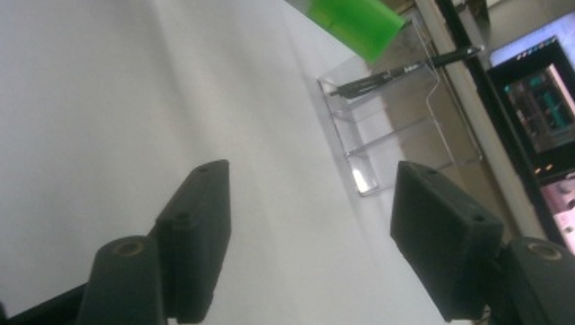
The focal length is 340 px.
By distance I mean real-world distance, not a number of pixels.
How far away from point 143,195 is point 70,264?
0.129 feet

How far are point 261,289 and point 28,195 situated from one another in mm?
112

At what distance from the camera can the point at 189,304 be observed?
2.71 inches

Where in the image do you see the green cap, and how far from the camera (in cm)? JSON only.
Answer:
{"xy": [356, 10], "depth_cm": 15.3}

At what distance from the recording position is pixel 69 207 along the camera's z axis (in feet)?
0.392

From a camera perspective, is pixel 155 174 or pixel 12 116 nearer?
pixel 12 116

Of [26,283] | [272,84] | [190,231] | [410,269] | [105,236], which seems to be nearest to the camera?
[190,231]

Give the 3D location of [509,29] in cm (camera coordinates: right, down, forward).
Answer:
(215.3, -129.7, 335.4)

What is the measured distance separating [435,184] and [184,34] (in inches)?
7.08

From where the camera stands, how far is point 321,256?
232 millimetres

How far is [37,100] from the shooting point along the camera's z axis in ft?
0.409

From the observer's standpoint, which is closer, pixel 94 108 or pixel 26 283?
pixel 26 283

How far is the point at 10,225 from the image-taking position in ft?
0.342

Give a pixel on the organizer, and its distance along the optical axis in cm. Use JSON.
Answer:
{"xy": [397, 122], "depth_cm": 29.7}

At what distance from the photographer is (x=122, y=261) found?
0.057 meters

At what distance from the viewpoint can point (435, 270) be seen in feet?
0.261

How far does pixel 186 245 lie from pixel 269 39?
264mm

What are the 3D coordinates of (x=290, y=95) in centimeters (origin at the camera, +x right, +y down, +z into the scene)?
(0.2, -5.6, 28.7)

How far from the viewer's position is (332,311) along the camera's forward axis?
0.218 meters
